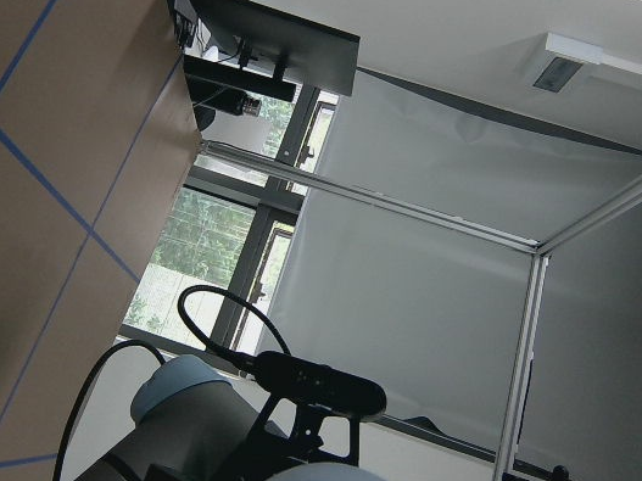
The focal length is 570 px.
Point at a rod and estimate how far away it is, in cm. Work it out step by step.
Location: (222, 151)
Endpoints: (202, 145), (535, 249)
Size in the image = sqrt((535 - 202)**2 + (249 - 145)**2) = 349 px
Real size ~ 87.1 cm
Distance from the camera = focal length * real size / size in the image = 570 * 87.1 / 349 = 142.3 cm
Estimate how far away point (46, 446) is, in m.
1.101
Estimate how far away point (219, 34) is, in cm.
118.3
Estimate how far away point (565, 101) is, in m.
2.783
